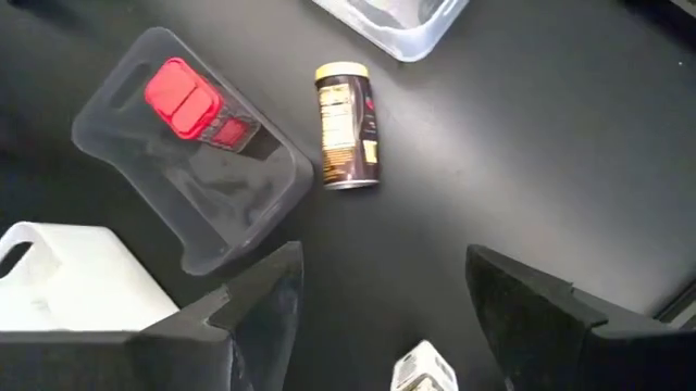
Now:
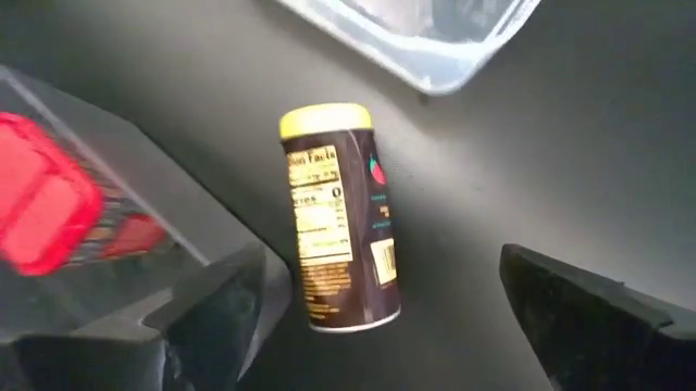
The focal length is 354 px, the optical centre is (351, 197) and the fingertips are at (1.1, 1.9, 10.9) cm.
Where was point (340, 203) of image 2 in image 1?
[348, 116]
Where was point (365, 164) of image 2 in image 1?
[363, 96]
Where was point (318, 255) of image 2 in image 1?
[333, 144]
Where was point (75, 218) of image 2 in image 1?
[209, 110]
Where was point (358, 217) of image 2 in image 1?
[356, 124]
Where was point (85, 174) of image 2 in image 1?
[214, 89]
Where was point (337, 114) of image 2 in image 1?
[349, 67]
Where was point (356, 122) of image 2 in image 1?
[359, 72]
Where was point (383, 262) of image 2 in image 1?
[369, 152]
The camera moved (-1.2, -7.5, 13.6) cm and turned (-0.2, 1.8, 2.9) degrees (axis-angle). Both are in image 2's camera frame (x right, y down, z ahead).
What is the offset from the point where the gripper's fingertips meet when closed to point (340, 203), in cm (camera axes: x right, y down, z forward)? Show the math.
In image 1: (348, 116)
Lens distortion: small
Corrected for the turn = (348, 116) rotated by (0.2, -1.8, -2.9) degrees = (333, 115)
Disparity in y = 115 - 203 = -88 px
Pixels from centre = 115 - 197 = -82 px
Depth = (focal length * move down - pixels from centre * move ahead) / disparity = (354 * (-7.5) - (-82) * 13.6) / (-88) = (-2655 - (-1115.2)) / (-88) = -1539.8 / (-88) = 17.5 cm
Right of the camera = (x - centre x) * depth / focal length = (340 - 351) * 17.5 / 354 = -0.5 cm
Down from the camera = (y - centre y) * depth / focal length = (203 - 197) * 17.5 / 354 = 0.3 cm
From the fingertips = (right, down, depth) - fingertips = (-0.5, 0.3, 17.5) - (1.1, 1.9, 10.9) = (-1.6, -1.6, 6.6) cm
If I closed now, would that point be between the fingertips? no
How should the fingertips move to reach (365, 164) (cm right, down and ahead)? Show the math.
In image 1: (363, 96)
Lens distortion: small
Corrected for the turn = (363, 96) rotated by (0.2, -1.8, -2.9) degrees = (347, 95)
Disparity in y = 95 - 164 = -69 px
Pixels from centre = 95 - 197 = -102 px
Depth = (focal length * move down - pixels from centre * move ahead) / disparity = (354 * (-7.5) - (-102) * 13.6) / (-69) = (-2655 - (-1387.2)) / (-69) = -1267.8 / (-69) = 18.4 cm
Right of the camera = (x - centre x) * depth / focal length = (365 - 351) * 18.4 / 354 = 0.7 cm
Down from the camera = (y - centre y) * depth / focal length = (164 - 197) * 18.4 / 354 = -1.7 cm
From the fingertips = (right, down, depth) - fingertips = (0.7, -1.7, 18.4) - (1.1, 1.9, 10.9) = (-0.4, -3.6, 7.5) cm
If I closed now, would that point be between the fingertips? no
